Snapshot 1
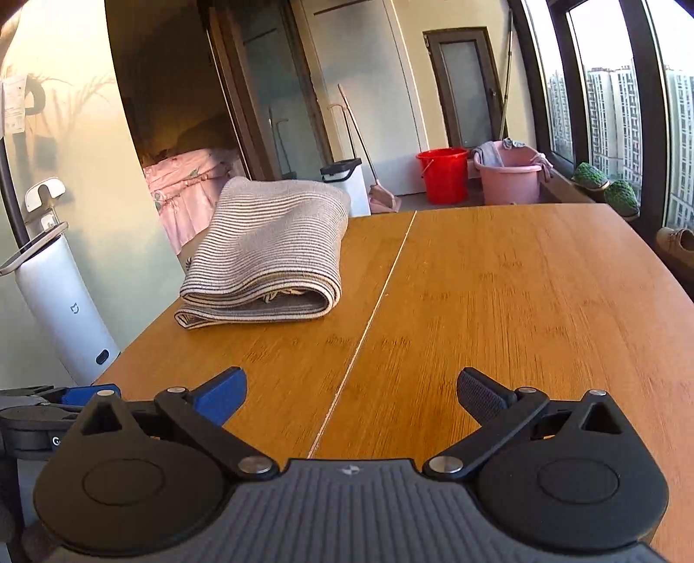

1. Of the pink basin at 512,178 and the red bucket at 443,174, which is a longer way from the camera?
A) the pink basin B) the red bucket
B
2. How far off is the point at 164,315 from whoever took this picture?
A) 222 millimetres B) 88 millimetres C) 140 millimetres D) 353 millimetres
D
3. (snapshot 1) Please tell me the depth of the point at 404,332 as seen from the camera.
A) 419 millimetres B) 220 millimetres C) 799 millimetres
B
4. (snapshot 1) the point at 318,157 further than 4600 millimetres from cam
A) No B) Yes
A
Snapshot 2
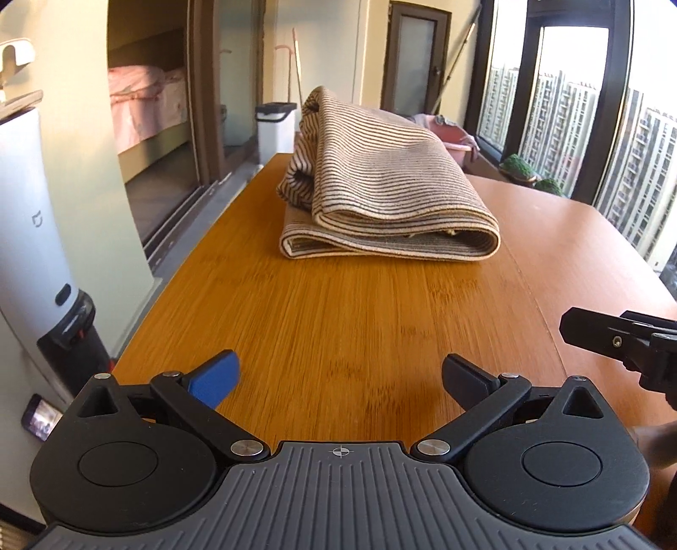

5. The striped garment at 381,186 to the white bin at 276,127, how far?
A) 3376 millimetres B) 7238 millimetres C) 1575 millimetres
C
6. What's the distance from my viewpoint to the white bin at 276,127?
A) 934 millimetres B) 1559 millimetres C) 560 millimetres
B
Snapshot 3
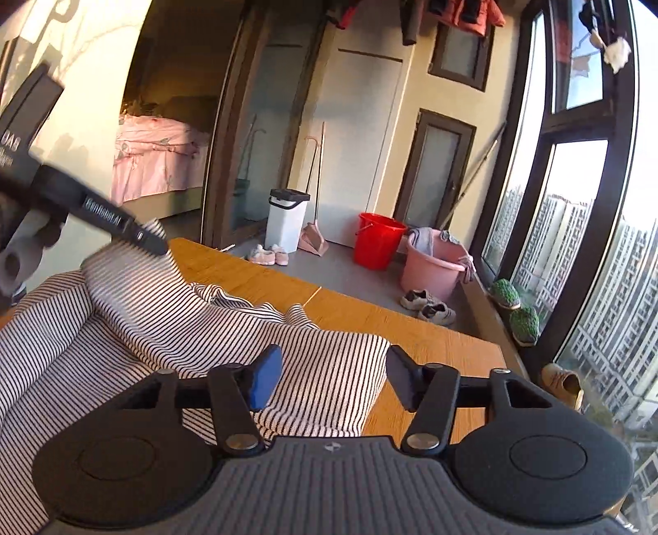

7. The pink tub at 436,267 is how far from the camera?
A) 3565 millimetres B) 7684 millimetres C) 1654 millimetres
C
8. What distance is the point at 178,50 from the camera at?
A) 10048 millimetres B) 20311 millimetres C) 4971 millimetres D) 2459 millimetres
D
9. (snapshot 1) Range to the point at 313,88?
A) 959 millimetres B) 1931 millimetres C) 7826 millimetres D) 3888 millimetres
B
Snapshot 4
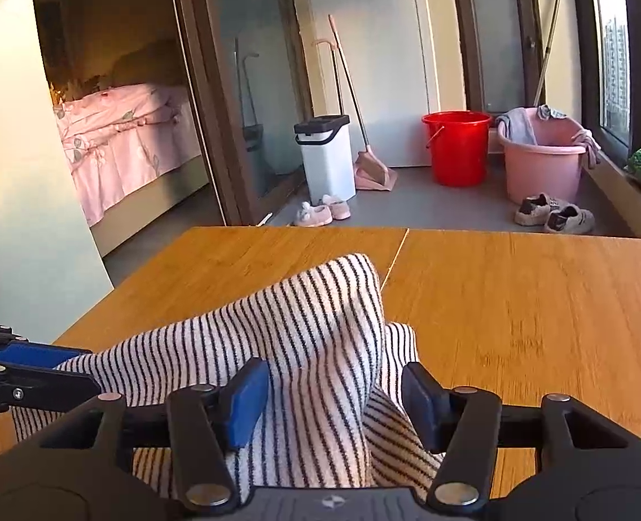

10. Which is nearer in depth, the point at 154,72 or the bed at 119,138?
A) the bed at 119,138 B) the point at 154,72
A
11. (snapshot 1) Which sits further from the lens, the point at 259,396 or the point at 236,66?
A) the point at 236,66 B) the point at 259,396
A
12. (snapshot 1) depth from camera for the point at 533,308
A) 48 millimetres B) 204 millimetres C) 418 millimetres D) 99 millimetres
B
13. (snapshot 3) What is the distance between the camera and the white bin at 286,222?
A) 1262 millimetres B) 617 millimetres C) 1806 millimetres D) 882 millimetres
C
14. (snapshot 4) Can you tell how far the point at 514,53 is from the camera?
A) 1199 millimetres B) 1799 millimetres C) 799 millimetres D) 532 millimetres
B
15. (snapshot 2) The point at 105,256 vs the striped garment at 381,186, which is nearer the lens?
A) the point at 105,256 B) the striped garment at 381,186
B
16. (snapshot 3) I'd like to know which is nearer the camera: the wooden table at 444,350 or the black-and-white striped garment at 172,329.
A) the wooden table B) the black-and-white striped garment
B
